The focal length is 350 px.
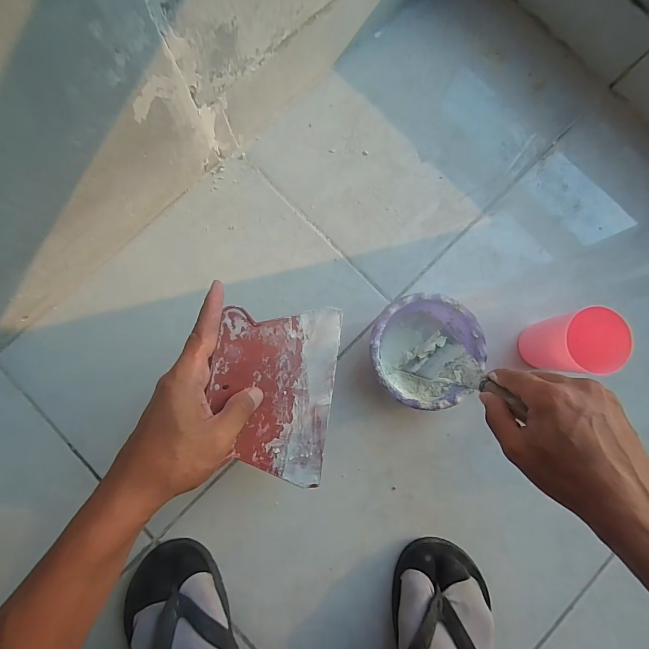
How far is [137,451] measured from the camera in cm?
24.4

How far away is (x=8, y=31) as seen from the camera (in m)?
0.21

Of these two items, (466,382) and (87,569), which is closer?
(87,569)

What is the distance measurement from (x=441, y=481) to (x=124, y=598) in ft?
1.26

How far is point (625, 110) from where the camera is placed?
1.585 ft

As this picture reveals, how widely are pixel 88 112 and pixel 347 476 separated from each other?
1.451 ft

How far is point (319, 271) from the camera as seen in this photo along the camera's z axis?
45.4 cm

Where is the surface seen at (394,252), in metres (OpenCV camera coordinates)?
(0.092, -0.094, 0.462)

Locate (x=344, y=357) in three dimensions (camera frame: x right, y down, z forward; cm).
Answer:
(2.6, 4.2, 44.3)

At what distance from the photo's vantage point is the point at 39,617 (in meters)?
0.21

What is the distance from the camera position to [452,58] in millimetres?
499

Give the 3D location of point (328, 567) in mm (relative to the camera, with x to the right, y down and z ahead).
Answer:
(4, 288, 418)

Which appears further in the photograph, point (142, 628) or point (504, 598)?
point (504, 598)

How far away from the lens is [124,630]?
38.3 cm

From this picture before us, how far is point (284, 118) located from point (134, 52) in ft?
0.77

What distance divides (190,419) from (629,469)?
0.29 m

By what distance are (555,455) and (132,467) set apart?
0.950 feet

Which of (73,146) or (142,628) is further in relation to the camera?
(142,628)

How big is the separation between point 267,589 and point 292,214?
462mm

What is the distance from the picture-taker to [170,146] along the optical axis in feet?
1.24

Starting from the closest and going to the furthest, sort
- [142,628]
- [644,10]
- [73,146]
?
1. [73,146]
2. [142,628]
3. [644,10]

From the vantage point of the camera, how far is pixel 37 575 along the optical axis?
222 millimetres

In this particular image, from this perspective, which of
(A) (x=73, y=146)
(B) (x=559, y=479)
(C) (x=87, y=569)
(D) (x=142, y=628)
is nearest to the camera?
(C) (x=87, y=569)
